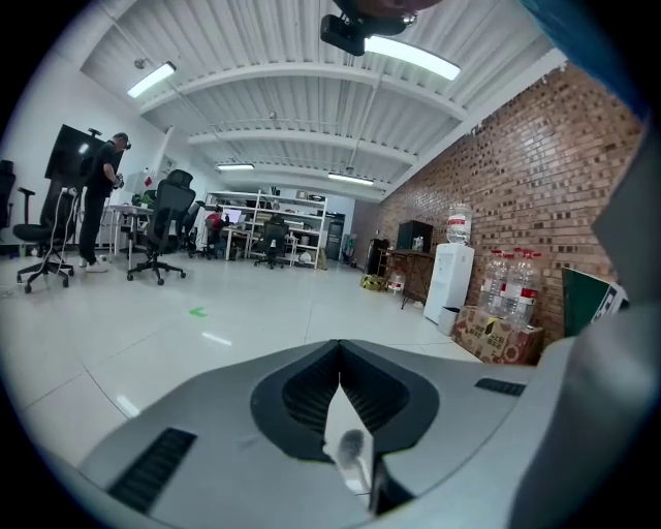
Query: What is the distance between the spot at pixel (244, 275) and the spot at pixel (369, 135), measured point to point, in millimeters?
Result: roughly 3375 millimeters
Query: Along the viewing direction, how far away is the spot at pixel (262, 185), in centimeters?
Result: It's about 467.3 centimeters away.
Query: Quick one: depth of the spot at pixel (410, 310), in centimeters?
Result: Roughly 179.6 centimeters from the viewpoint.
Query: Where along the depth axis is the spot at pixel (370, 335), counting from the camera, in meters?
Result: It's roughly 1.065 meters from the lens.
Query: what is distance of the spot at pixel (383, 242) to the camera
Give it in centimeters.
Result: I'd estimate 368.0 centimeters.
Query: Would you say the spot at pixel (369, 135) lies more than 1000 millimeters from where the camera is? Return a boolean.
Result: true
